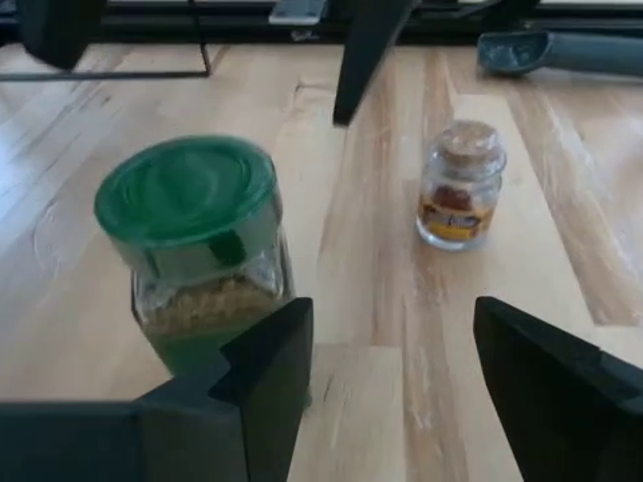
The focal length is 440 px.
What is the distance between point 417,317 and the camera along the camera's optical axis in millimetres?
206

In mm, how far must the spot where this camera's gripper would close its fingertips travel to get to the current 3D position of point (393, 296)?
109

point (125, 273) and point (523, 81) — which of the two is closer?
point (125, 273)

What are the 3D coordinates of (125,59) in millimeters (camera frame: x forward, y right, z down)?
(451, -194, -181)

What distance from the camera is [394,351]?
194 millimetres

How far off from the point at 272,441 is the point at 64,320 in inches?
7.42

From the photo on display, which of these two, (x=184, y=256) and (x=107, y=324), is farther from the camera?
(x=107, y=324)

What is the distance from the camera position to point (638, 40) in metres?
0.341

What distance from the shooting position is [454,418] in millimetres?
170

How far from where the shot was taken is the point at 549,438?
0.070 meters

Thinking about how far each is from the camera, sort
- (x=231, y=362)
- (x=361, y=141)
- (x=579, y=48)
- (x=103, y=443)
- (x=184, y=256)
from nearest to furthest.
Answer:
1. (x=103, y=443)
2. (x=231, y=362)
3. (x=184, y=256)
4. (x=361, y=141)
5. (x=579, y=48)

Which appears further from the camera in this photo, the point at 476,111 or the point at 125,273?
the point at 476,111

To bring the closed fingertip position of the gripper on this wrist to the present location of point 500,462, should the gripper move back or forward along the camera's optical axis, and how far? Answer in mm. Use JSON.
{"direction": "forward", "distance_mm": 48}

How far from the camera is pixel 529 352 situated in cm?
7.6

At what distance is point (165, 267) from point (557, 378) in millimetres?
83

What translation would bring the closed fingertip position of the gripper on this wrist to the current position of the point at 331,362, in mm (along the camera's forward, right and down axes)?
(85, -15, 34)

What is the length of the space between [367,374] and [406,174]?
14.7cm

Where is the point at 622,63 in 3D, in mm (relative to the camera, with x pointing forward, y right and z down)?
(343, 254, -150)

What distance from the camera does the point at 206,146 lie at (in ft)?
0.399

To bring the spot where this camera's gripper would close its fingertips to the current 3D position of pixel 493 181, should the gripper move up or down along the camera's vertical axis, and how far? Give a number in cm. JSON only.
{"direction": "up", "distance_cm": 5.0}

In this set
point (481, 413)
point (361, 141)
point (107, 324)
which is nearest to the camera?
point (481, 413)

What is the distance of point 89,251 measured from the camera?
255mm

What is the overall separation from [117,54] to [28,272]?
0.301 metres

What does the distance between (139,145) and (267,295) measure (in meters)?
0.260

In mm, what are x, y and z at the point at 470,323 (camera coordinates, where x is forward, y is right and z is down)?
(200, 71, 39)

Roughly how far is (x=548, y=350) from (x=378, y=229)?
18.1 cm

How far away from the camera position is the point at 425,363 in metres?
0.188
